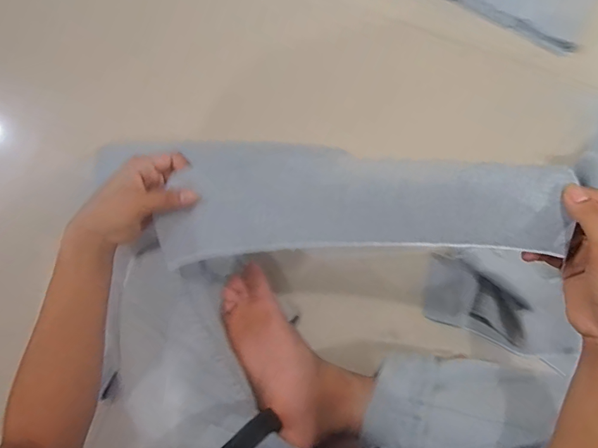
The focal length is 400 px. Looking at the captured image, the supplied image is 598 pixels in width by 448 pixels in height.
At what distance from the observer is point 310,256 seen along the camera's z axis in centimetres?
63.5

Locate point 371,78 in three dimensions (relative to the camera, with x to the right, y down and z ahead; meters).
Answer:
(0.134, -0.269, 0.735)

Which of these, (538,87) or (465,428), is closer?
(465,428)

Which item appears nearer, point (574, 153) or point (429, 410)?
point (429, 410)

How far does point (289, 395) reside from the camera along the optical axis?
1.599 feet

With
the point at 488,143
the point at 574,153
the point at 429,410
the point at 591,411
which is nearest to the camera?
the point at 591,411

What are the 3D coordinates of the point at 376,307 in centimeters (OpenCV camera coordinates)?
(12.2, 13.2, 63.0)

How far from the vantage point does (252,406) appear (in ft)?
1.581

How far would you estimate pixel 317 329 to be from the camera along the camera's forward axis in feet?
2.072

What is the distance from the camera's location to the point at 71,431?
0.418 meters

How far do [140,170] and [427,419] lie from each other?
44.0cm

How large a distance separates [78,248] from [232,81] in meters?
0.366

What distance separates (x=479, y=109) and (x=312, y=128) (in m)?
0.304

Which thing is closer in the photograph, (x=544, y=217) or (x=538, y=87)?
(x=544, y=217)

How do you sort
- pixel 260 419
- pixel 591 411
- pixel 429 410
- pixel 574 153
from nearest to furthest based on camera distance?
pixel 591 411 → pixel 260 419 → pixel 429 410 → pixel 574 153

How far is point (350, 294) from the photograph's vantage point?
636 millimetres

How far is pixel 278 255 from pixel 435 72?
0.440 meters

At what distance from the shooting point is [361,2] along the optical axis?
67.2 cm

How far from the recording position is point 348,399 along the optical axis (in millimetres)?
510

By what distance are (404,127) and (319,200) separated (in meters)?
0.437

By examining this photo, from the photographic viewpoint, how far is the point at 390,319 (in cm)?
62.4

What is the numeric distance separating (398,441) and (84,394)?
0.368 meters

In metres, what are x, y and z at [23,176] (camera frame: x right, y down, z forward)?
(-0.486, -0.083, 0.707)
